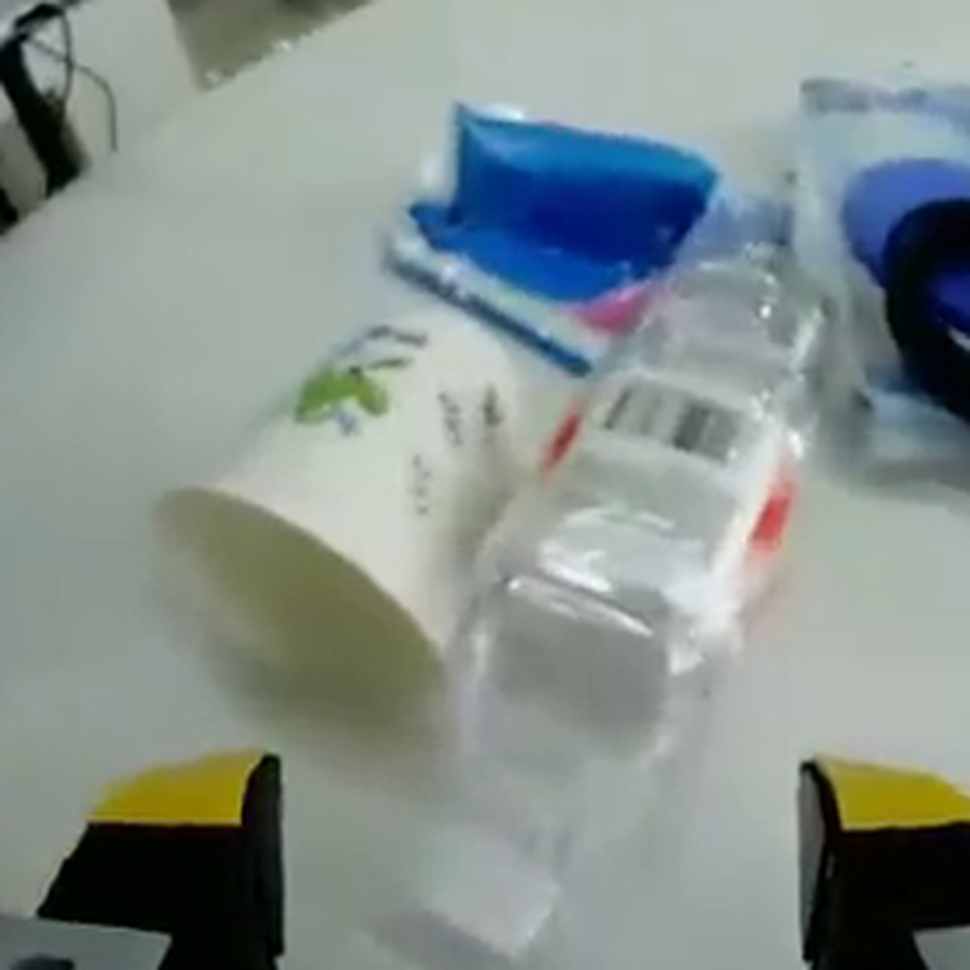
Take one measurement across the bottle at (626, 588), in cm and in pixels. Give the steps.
Physical size ~ 4.9 cm
Edge pixels: (495, 532), (736, 636)
Apparent size = sqrt((736 - 495)**2 + (636 - 532)**2) = 262 px
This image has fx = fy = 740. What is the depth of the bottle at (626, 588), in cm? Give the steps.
Distance = focal length * physical size / apparent size = 740 * 4.9 / 262 = 13.8 cm
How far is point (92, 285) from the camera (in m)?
0.338
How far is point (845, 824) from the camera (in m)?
0.080
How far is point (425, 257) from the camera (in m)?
0.281
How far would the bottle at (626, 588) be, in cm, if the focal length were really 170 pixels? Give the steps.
Distance = focal length * physical size / apparent size = 170 * 4.9 / 262 = 3.2 cm
